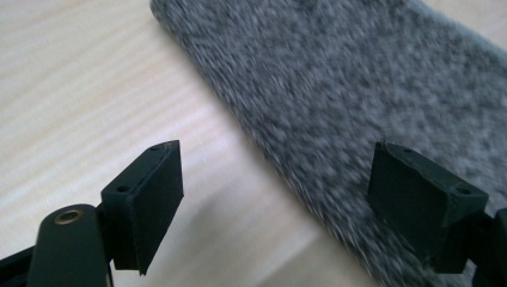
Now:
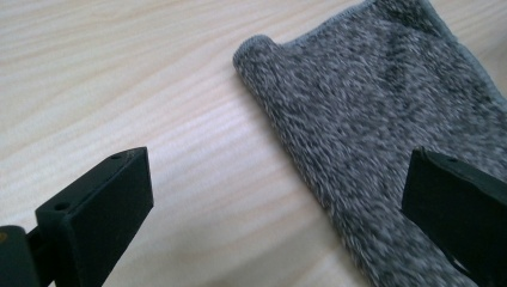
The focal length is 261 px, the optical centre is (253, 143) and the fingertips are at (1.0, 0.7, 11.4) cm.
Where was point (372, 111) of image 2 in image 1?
[285, 30]
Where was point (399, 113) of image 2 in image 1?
[312, 28]
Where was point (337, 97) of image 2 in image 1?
[247, 21]
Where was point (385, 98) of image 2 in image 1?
[298, 18]
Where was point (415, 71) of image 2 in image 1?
out of view
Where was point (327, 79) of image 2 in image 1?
[237, 8]
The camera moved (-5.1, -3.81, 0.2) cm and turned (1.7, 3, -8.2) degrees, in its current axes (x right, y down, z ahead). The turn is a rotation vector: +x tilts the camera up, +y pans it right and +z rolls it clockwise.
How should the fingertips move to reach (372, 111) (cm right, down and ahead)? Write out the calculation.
Same point in image 1: (285, 30)
Lens distortion: small
With the camera's turn undone = (285, 30) rotated by (-1.7, -3, 8.2) degrees = (286, 44)
Shift in x = 286 − 372 = -86 px
Pixels from centre = 286 − 253 = 33 px
Depth = (focal length × move right − pixels from centre × move ahead) ÷ shift = (261 × (-5.1) − 33 × 0.2) ÷ (-86) = (-1331.1 − 6.6) ÷ (-86) = -1337.7 ÷ (-86) = 15.6 cm
Right of the camera = (x − centre x) × depth ÷ focal length = (372 − 253) × 15.6 ÷ 261 = 7.1 cm
Down from the camera = (y − centre y) × depth ÷ focal length = (111 − 143) × 15.6 ÷ 261 = -1.9 cm
Offset = (right, down, depth) − fingertips = (7.1, -1.9, 15.6) − (1.0, 0.7, 11.4) = (6.1, -2.6, 4.2) cm
Between the fingers? no
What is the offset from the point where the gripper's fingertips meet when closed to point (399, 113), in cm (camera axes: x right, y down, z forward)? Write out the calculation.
Same point in image 1: (312, 28)
Lens distortion: small
With the camera's turn undone = (312, 28) rotated by (-1.7, -3, 8.2) degrees = (312, 47)
Shift in x = 312 − 399 = -87 px
Pixels from centre = 312 − 253 = 59 px
Depth = (focal length × move right − pixels from centre × move ahead) ÷ shift = (261 × (-5.1) − 59 × 0.2) ÷ (-87) = (-1331.1 − 11.8) ÷ (-87) = -1342.9 ÷ (-87) = 15.4 cm
Right of the camera = (x − centre x) × depth ÷ focal length = (399 − 253) × 15.4 ÷ 261 = 8.6 cm
Down from the camera = (y − centre y) × depth ÷ focal length = (113 − 143) × 15.4 ÷ 261 = -1.8 cm
Offset = (right, down, depth) − fingertips = (8.6, -1.8, 15.4) − (1.0, 0.7, 11.4) = (7.6, -2.5, 4.0) cm
Between the fingers? no
